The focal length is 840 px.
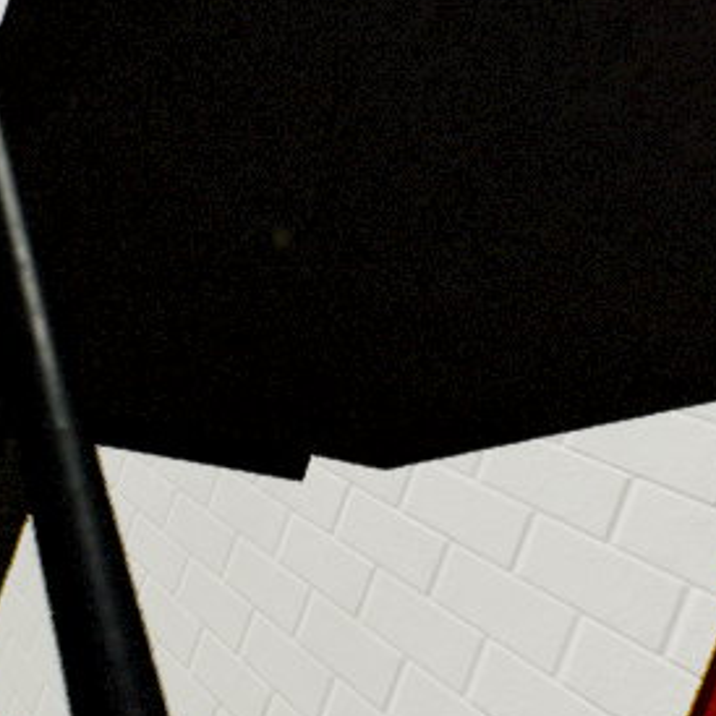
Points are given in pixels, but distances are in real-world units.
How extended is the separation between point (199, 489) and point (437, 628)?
1.14m

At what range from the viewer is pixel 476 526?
84.4 inches

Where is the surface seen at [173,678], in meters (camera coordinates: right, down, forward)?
(-0.63, 1.10, 2.81)

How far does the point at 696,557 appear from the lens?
1766 millimetres

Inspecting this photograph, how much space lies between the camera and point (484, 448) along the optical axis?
217cm

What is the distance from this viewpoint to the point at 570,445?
2023mm

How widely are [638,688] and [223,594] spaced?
142 centimetres

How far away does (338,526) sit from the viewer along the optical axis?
97.1 inches

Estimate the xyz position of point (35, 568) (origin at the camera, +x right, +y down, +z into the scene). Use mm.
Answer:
(-1423, 933, 3616)

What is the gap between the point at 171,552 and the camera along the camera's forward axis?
2.98 m

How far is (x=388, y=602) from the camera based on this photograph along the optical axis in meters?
2.28

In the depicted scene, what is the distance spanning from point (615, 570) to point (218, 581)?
4.61 feet

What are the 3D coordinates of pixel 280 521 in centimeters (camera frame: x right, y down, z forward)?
(-25, 53, 264)

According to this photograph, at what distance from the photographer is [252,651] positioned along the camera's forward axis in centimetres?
259

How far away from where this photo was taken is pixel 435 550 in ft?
7.26
